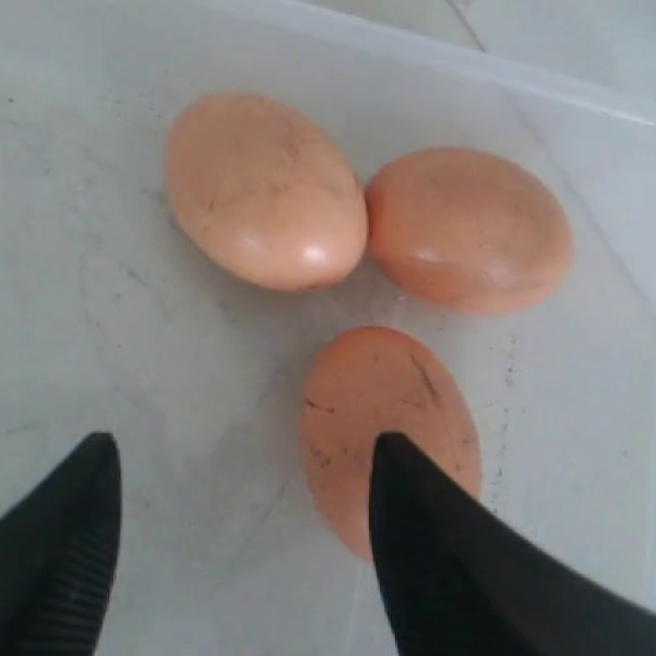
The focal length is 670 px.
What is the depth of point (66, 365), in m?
0.18
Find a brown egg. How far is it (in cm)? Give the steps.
Location: (375, 381)
Endpoints: (308, 476), (456, 386)
Apparent span = √((456 - 308)² + (476 - 386)²) = 173 px
Physical span ≈ 4.2 cm
Distance from the camera = focal length × physical span / apparent span = 670 × 4.2 / 173 = 16.3 cm
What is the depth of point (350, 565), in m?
0.19
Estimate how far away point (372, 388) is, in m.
0.16
